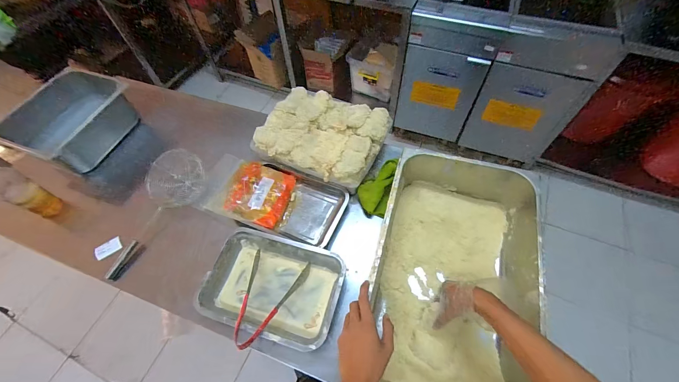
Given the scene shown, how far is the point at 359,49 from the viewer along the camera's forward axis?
1.87 metres

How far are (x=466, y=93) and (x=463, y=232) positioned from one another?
3.721 feet

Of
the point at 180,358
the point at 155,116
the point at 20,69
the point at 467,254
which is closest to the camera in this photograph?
the point at 467,254

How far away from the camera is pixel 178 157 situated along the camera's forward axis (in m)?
0.87

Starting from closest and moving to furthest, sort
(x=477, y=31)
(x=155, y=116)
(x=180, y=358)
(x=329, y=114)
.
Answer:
(x=329, y=114)
(x=155, y=116)
(x=477, y=31)
(x=180, y=358)

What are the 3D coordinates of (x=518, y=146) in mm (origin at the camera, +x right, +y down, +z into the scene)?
(990, -245, 1624)

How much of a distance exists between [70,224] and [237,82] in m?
1.73

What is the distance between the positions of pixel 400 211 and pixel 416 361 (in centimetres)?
34.2

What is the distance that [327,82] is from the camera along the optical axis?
2024mm

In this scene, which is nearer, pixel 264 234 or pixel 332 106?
pixel 264 234

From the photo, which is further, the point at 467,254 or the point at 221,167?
the point at 221,167

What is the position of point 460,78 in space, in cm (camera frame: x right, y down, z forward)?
(64.6, -60.0, 156.5)

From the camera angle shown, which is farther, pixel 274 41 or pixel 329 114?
pixel 274 41

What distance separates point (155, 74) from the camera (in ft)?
6.87

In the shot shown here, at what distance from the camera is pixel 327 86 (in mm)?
2038

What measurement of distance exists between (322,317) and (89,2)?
2.14m

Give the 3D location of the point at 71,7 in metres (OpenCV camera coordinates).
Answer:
(-1.467, -1.000, 1.606)

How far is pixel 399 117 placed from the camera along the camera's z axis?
2.03 m

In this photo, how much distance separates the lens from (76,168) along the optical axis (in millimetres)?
889

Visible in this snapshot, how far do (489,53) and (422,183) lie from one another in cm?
90.7

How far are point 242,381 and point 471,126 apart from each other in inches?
71.92

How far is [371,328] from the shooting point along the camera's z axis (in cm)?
51.4

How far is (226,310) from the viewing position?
694 millimetres
